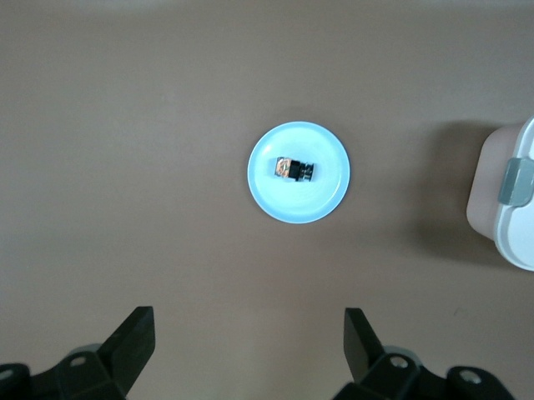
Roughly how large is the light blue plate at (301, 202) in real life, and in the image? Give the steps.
Actual size ≈ 18.5 cm
Edges: (248, 172), (349, 172)
Apparent size = 349 - 248 = 101 px
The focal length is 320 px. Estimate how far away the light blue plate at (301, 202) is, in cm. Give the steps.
Distance = focal length * actual size / apparent size = 320 * 18.5 / 101 = 58.6 cm
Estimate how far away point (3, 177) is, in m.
0.653
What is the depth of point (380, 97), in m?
0.580
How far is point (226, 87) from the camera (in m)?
0.597
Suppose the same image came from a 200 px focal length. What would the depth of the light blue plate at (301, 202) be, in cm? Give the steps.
Distance = focal length * actual size / apparent size = 200 * 18.5 / 101 = 36.6 cm
